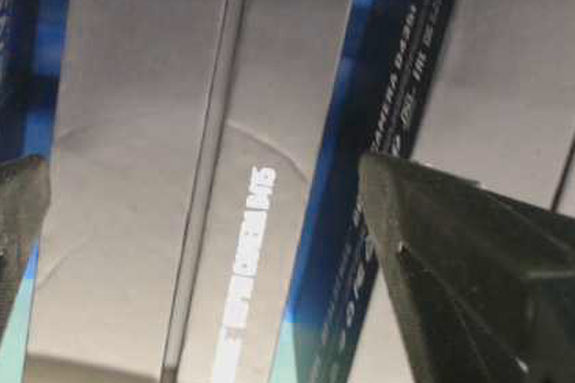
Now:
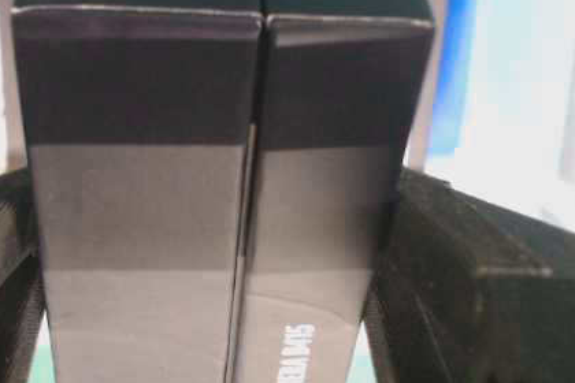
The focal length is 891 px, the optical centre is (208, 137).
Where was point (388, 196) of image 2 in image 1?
on the gripper
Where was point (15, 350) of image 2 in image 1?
on the gripper
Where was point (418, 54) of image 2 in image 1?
moved
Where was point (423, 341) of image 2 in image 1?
on the gripper
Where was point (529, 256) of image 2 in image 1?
on the gripper
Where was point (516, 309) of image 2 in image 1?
on the gripper
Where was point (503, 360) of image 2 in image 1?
on the gripper
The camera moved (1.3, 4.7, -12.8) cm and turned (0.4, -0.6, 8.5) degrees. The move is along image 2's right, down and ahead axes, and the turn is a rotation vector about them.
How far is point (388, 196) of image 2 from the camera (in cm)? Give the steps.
In image 1: it moves with the camera, so can't triangulate
Depth ≈ 11.7 cm
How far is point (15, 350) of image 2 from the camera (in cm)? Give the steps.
In image 1: it moves with the camera, so can't triangulate
Depth ≈ 12.5 cm
